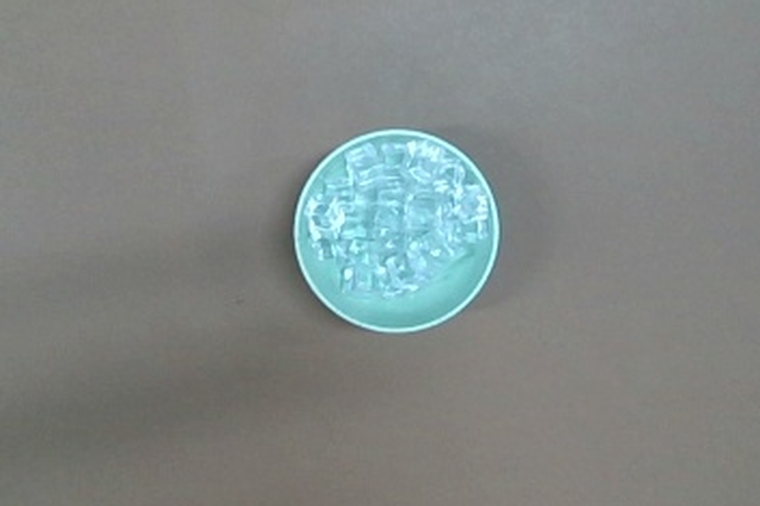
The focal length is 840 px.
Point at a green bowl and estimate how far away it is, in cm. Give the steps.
Location: (438, 302)
Opposite edges: (296, 231), (498, 231)
Size in pixels = 498 − 296 = 202 px
Physical size ≈ 13.3 cm
Depth = focal length × physical size ÷ size in pixels = 840 × 13.3 ÷ 202 = 55.3 cm
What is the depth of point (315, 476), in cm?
62.6
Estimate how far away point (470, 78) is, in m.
0.583
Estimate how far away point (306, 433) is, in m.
0.621
